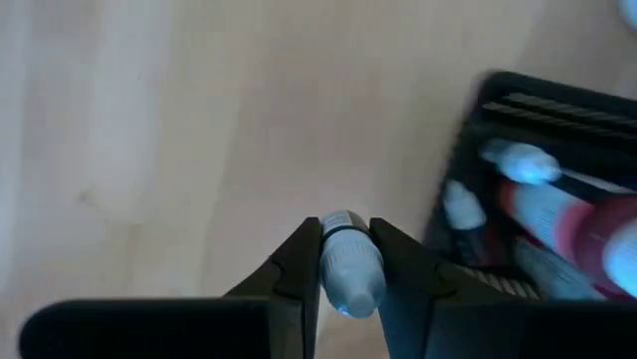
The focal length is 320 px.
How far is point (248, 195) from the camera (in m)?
0.205
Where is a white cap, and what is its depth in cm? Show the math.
Location: (465, 213)
Opposite edges: (454, 180), (470, 228)
Size in pixels = sqrt((470 - 454)^2 + (228 - 180)^2) = 51 px
Physical size ≈ 2.8 cm
Depth = focal length * physical size / size in pixels = 320 * 2.8 / 51 = 17.6 cm
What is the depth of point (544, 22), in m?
0.164
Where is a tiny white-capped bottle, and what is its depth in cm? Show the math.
Location: (528, 165)
Opposite edges: (482, 156), (560, 170)
Size in pixels = sqrt((560 - 482)^2 + (170 - 156)^2) = 79 px
Physical size ≈ 3.7 cm
Depth = focal length * physical size / size in pixels = 320 * 3.7 / 79 = 15.0 cm
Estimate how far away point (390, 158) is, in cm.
18.9
